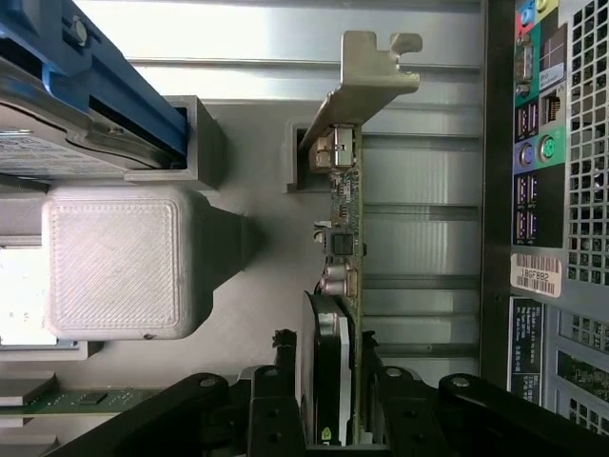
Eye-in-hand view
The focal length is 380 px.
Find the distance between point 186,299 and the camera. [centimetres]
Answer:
roughly 6.7cm
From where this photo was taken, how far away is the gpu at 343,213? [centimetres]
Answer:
roughly 14.6cm
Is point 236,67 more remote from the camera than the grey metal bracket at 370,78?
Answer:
yes
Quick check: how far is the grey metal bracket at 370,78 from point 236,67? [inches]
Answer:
roughly 5.8in
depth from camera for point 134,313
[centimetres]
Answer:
roughly 6.6cm
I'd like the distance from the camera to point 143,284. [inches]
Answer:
roughly 2.6in
